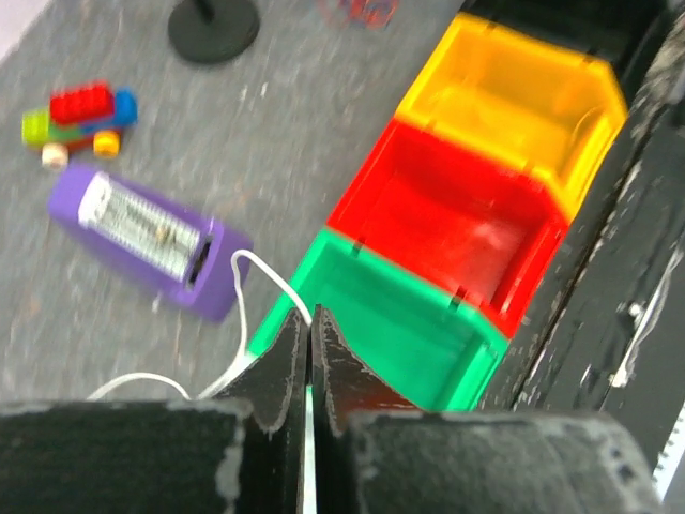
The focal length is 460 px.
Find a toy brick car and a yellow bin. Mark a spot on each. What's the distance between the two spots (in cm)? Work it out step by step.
Toy brick car: at (90, 112), depth ≈ 48.3 cm
Yellow bin: at (512, 95), depth ≈ 46.8 cm
Gap in the image plane ≈ 43.8 cm
Depth gap = 48.3 - 46.8 = 1.5 cm
Straight-line distance = √(gap in the image plane² + depth gap²) = √(43.8² + 1.5²) = 43.8 cm
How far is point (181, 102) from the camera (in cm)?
54.3
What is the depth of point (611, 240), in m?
0.428
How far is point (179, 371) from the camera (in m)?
0.456
